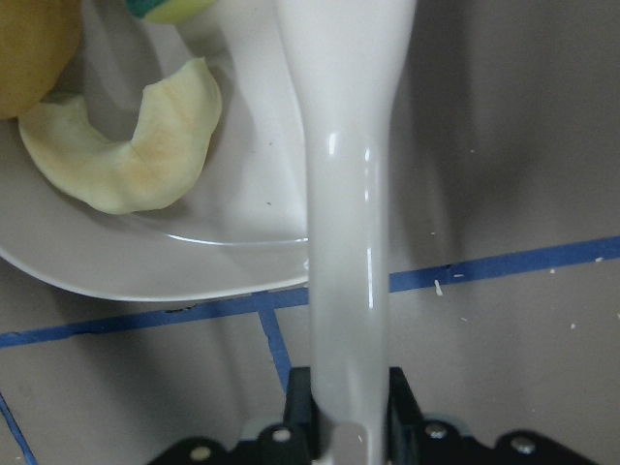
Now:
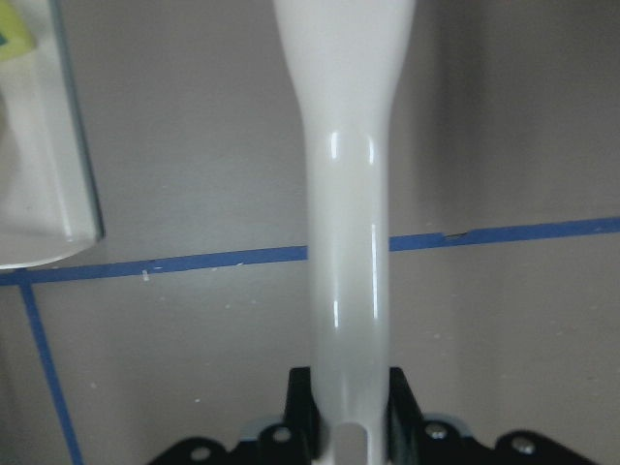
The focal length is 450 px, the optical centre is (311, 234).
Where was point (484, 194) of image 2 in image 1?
out of view
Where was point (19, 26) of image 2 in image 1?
out of view
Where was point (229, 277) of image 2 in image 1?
[576, 282]
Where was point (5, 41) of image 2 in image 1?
out of view
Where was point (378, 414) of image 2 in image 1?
moved
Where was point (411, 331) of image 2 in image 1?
out of view
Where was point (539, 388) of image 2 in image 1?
out of view
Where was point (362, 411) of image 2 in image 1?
moved
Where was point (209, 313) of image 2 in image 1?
[539, 337]
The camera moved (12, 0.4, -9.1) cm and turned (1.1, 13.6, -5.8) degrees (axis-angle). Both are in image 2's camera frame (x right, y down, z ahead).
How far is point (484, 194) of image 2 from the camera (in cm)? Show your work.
In image 1: out of view, so can't triangulate
Depth by eye ~ 27.7 cm
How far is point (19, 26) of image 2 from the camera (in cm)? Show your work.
In image 1: out of view, so can't triangulate
Depth by eye ~ 26.1 cm
